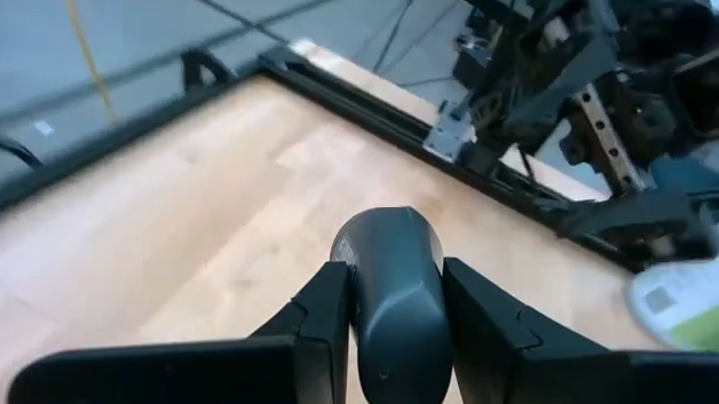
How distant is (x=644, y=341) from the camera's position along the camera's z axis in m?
0.441

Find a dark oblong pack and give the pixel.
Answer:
(393,287)

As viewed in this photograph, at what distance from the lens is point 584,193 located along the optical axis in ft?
1.971

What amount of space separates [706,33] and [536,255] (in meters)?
0.303

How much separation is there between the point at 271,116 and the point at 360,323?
48.4cm

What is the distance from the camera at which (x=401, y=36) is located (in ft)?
10.364

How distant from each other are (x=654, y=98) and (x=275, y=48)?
0.521 meters

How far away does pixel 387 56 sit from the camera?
9.266 ft

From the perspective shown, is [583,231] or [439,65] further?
[439,65]

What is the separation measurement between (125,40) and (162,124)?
6.615 ft

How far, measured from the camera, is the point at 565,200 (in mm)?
545

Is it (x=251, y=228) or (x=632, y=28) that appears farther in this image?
(x=251, y=228)

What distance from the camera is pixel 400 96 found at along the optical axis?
0.662 metres

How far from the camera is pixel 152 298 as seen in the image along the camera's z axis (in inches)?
12.18

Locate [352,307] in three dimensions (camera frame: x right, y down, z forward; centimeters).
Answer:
(-0.1, 2.1, 7.3)

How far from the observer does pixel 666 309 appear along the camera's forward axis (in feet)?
1.424

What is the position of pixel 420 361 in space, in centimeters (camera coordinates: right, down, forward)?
(1.3, 3.3, 7.7)

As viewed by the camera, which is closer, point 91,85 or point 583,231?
point 583,231
